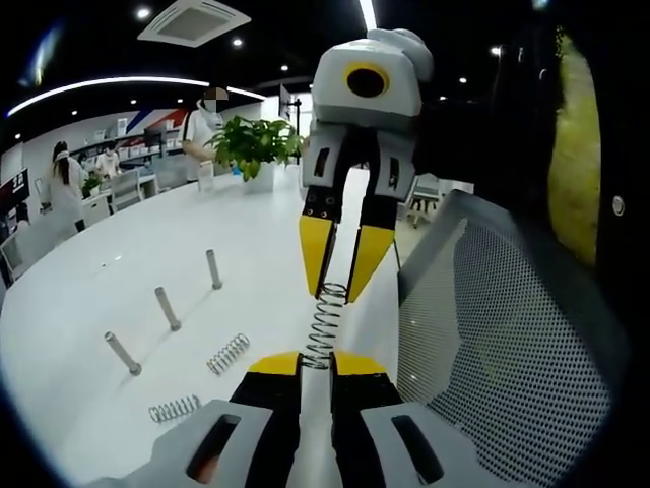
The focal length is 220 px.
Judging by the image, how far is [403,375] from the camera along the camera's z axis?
0.634 feet

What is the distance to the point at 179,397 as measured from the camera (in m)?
0.134

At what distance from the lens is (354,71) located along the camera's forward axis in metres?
0.093

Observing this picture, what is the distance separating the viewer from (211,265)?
0.269 m

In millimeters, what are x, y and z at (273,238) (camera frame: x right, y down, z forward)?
(-98, -31, 445)

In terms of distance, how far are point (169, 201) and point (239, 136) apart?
43.0cm

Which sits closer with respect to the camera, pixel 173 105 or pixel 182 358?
pixel 182 358

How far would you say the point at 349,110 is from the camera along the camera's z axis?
0.411 ft

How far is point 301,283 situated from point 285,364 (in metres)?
0.224

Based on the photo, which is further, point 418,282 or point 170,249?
point 170,249

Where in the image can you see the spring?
(323, 325)

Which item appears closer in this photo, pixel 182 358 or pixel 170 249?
pixel 182 358

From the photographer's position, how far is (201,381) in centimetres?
15.6

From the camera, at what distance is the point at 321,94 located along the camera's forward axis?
0.116 m

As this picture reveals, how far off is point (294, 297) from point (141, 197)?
309.6 cm

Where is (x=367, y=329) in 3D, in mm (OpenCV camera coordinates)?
(54, 89, 233)

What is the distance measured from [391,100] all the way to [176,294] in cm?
34.3

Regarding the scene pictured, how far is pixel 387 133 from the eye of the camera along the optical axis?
0.455ft
